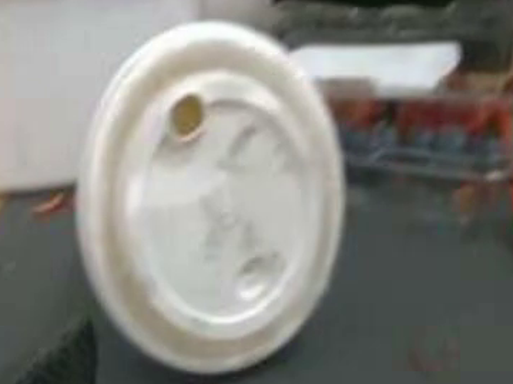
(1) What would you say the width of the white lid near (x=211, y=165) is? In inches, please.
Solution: Probably around 3.5 in.
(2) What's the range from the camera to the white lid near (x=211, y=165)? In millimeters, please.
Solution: 226 mm, roughly.
